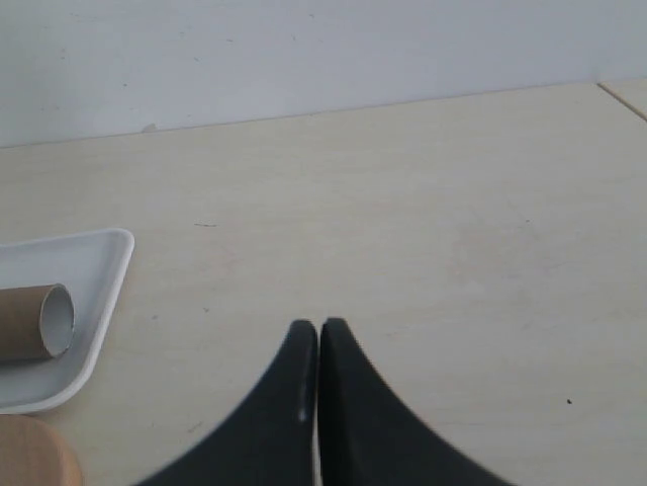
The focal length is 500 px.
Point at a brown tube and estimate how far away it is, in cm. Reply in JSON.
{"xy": [36, 314], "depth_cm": 32.6}
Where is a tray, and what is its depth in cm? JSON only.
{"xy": [88, 262], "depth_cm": 44.3}
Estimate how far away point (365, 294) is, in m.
0.376
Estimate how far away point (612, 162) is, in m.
0.487
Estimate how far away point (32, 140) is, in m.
0.681
